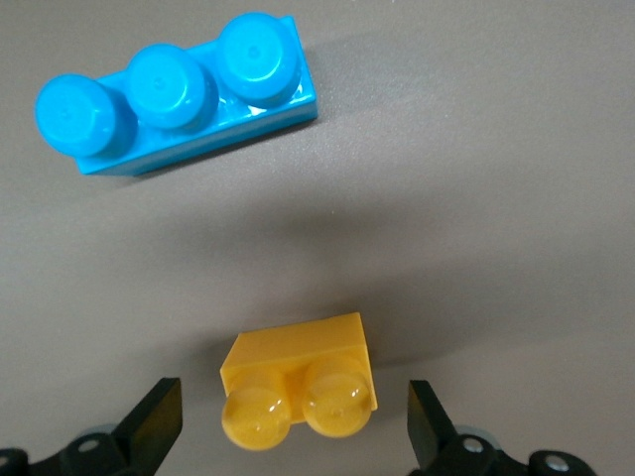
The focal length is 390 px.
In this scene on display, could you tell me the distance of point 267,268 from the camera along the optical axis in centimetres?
18.8

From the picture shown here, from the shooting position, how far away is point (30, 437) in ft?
0.663

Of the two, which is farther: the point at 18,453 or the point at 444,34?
the point at 444,34

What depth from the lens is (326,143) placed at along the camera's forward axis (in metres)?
0.178

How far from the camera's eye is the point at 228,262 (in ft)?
0.614

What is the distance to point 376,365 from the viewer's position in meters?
0.197

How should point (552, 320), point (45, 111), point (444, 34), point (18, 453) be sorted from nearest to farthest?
point (18, 453)
point (45, 111)
point (444, 34)
point (552, 320)

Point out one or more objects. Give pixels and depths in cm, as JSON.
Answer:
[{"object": "yellow block", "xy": [298, 382], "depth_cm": 15.8}, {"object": "brown table", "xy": [496, 199], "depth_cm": 18.2}]

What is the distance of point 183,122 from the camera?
0.127 meters

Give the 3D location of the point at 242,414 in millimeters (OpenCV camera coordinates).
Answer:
(-29, 64, 142)

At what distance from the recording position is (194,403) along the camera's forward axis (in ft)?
0.654

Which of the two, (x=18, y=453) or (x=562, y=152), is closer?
(x=18, y=453)

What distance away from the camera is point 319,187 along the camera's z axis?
18.1 centimetres

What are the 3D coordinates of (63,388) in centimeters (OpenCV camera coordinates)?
(-13.4, 7.6, 19.8)

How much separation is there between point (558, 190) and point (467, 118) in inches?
2.20

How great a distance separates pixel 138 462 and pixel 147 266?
9.7 cm

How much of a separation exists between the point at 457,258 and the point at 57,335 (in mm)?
204

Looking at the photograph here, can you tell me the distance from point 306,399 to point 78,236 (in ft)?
0.439
